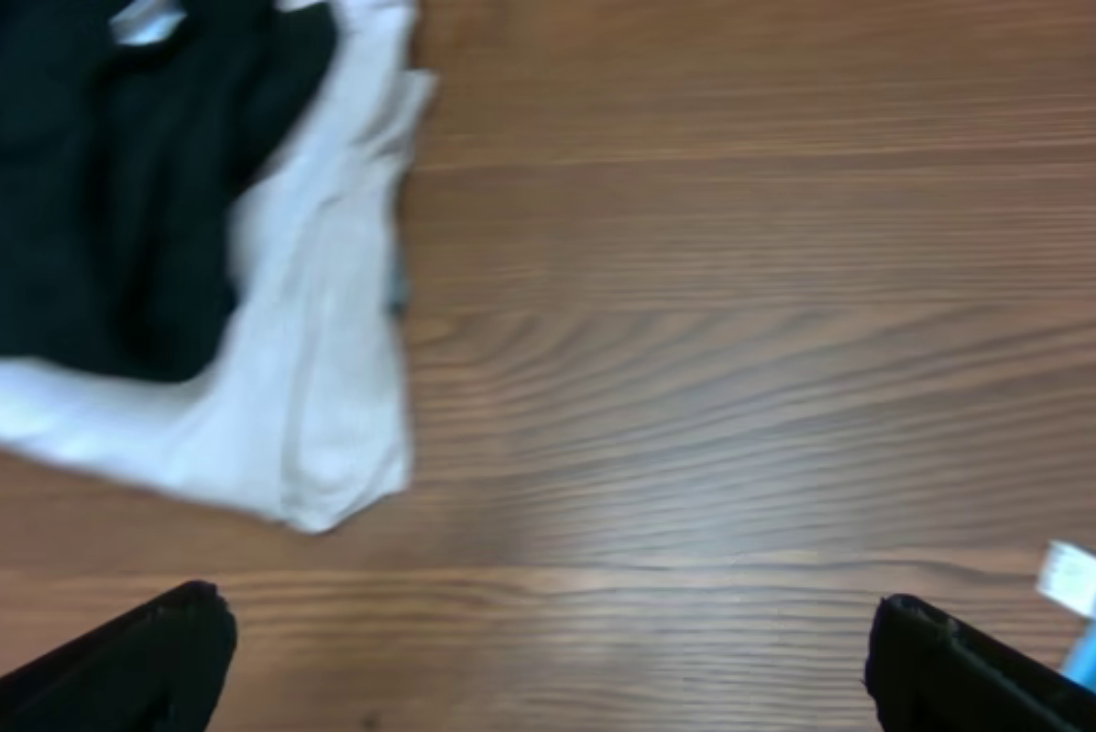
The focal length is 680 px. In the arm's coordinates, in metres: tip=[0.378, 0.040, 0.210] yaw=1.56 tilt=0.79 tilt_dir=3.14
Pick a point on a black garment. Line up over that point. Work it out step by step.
Black garment: at (76, 147)
Going straight down, the gripper lands at: (551, 615)
Offset right in the image ≈ -0.155 m
Offset up in the image ≈ 0.142 m
Image right, in the arm's axes = (cos(yaw), sin(yaw)) = (cos(1.56), sin(1.56)) = (0.011, 1.000)
Image up, in the arm's axes = (-sin(yaw), cos(yaw)) = (-1.000, 0.011)
Move = offset right × image right + offset up × image up = -0.155 × (0.011, 1.000) + 0.142 × (-1.000, 0.011) = (-0.144, -0.153) m
Target = tip + move = (0.378, 0.040) + (-0.144, -0.153) = (0.234, -0.113) m
Distance to move = √((-0.144)² + (-0.153)²) = 0.210 m
Lined up already (within 0.02 m)? 0.210 ≥ 0.02, so no
